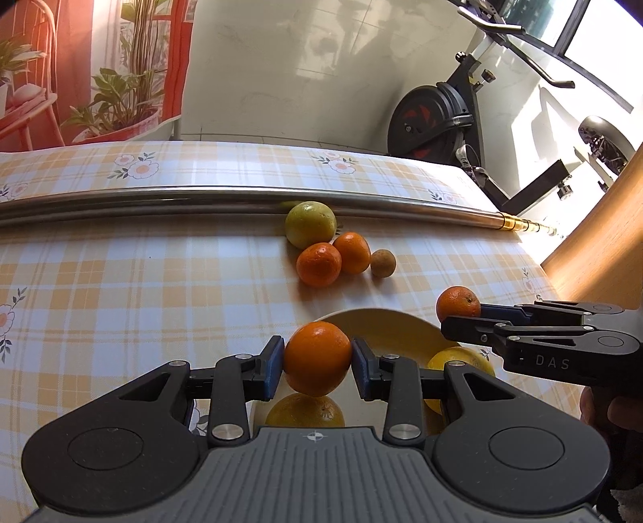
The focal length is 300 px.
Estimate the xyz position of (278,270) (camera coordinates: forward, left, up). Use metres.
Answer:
(0.261, 0.032, 0.002)

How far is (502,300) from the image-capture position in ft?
1.07

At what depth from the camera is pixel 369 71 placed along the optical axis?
1156 millimetres

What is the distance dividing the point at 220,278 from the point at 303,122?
1.30 meters

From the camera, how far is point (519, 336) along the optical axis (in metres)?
0.15

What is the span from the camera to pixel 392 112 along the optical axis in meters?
1.36

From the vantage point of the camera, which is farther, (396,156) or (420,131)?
(396,156)

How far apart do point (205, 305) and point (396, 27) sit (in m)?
1.42

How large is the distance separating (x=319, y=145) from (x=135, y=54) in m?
0.99

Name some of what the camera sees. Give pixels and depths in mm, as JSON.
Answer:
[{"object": "cream bowl", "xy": [386, 326], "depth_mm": 231}]

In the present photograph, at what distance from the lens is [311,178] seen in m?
0.36

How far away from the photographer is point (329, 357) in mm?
128

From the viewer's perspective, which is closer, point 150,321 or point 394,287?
point 150,321

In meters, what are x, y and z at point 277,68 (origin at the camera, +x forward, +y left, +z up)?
(1.060, 0.164, 0.861)

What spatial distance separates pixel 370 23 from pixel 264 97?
23.14 inches

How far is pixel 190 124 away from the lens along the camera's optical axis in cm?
114.2

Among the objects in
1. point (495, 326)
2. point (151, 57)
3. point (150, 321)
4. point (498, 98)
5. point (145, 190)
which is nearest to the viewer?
point (495, 326)

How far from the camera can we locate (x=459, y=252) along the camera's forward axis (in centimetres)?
35.6
